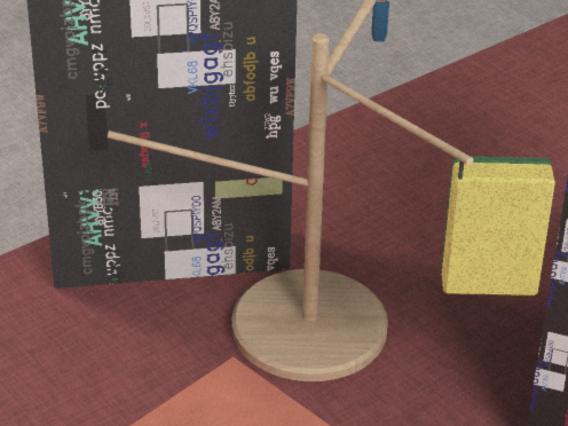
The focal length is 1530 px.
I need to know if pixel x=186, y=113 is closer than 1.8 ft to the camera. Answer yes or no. No.
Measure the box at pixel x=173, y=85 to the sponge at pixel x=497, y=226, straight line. 1 ft.
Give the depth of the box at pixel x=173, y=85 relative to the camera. 4 ft.
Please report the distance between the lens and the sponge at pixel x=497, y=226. 3 ft.
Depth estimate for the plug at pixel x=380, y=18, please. 4 ft.
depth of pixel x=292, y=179 4 ft.
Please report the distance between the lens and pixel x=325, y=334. 4 ft.
